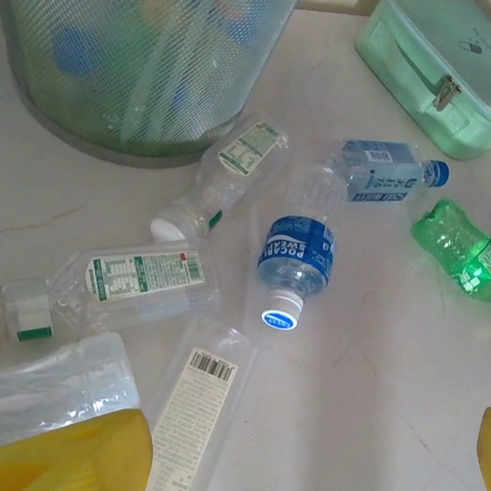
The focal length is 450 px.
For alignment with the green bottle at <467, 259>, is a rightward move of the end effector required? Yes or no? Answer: Yes
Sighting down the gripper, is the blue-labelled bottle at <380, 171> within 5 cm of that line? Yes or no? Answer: No
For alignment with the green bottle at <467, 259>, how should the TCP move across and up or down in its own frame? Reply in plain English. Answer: To line the gripper up with the green bottle at <467, 259> in its own frame, it should move 17.0 cm to the right and 13.1 cm down.
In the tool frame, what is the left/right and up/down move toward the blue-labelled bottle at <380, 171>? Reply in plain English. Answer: To center the blue-labelled bottle at <380, 171> on the tool axis, the gripper moves 7.3 cm to the right and 4.2 cm down.
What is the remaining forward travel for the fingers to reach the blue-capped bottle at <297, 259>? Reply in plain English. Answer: The forward distance from the fingertips along the tool axis to the blue-capped bottle at <297, 259> is 25.9 cm.
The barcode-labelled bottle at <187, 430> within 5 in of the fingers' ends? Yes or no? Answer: No
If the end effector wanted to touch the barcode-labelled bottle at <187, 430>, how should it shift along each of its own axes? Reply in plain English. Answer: The fingertips will meet the barcode-labelled bottle at <187, 430> after a gripper-frame move of 7.5 cm to the left, 13.5 cm down and 13.0 cm forward.
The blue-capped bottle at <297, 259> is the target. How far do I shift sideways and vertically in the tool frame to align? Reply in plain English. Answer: In the gripper's own frame, pointing the fingers straight at the blue-capped bottle at <297, 259> calls for a shift of 1.1 cm to the left and 8.0 cm down.
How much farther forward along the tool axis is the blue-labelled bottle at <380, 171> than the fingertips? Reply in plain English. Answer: To be level with the blue-labelled bottle at <380, 171>, the gripper must still advance 39.8 cm.
